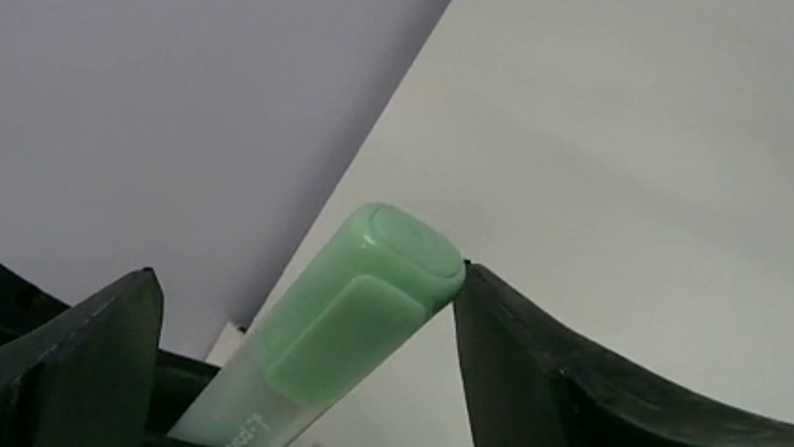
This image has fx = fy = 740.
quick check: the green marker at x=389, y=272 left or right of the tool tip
right
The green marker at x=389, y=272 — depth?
121 mm
